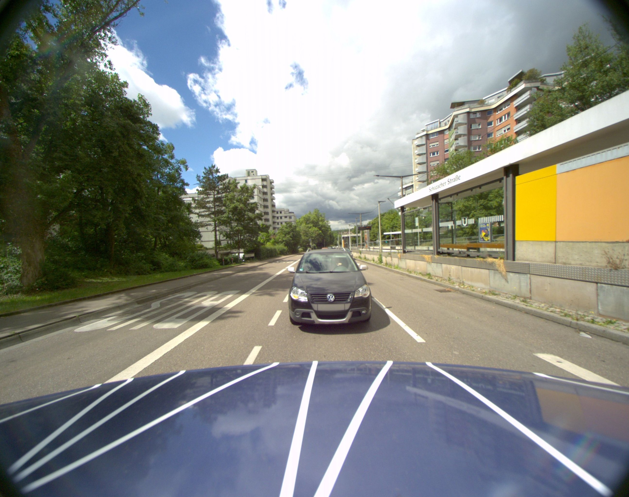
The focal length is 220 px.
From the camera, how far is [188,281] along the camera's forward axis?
11431 mm

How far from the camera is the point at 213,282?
11.5 meters

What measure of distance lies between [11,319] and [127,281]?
685 cm

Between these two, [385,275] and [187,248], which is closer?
[385,275]

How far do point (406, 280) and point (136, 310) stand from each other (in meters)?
10.1

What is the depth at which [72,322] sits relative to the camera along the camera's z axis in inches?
199

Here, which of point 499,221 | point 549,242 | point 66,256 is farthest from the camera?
point 66,256

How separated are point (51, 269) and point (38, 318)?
4.31m

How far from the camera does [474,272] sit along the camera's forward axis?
6889 millimetres

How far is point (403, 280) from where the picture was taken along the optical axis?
10325 millimetres

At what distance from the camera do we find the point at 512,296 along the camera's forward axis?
18.3ft

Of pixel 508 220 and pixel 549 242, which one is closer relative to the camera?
pixel 549 242

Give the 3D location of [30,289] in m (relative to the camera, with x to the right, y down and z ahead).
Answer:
(-10.43, 1.40, 8.08)

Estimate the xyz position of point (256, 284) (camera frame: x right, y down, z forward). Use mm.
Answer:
(-2868, 1608, 10698)

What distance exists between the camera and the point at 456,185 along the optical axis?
24.1ft

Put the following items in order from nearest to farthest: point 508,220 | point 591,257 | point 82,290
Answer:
point 591,257 < point 508,220 < point 82,290

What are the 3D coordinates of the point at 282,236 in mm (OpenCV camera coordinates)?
(-7525, -3166, 49534)

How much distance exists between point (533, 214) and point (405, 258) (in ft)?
24.5

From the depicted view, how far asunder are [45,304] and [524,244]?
13.2 metres

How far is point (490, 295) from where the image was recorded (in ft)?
20.5

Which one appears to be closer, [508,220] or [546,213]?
[546,213]

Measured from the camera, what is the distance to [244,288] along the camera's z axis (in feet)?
31.7

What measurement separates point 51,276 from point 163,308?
18.7ft
